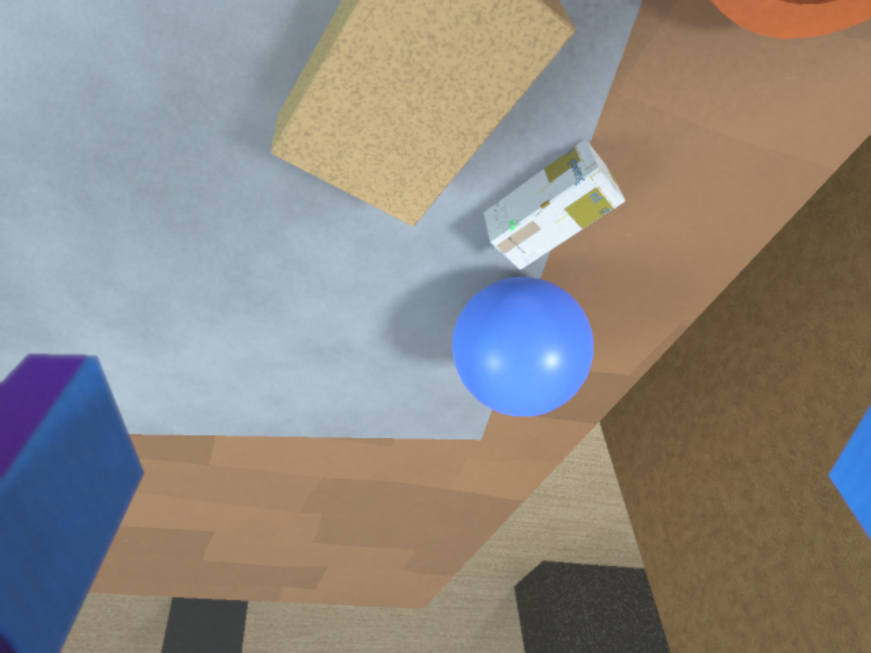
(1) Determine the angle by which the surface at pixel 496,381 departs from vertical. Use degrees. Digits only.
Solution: 54
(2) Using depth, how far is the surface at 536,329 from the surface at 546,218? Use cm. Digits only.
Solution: 4.7
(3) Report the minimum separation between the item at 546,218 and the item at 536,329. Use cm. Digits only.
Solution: 0.7
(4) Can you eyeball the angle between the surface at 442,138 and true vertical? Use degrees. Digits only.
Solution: 90
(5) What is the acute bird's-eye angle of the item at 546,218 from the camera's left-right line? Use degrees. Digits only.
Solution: 41
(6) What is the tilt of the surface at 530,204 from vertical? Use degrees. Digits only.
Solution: 1
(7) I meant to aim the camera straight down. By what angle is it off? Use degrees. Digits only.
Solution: 47
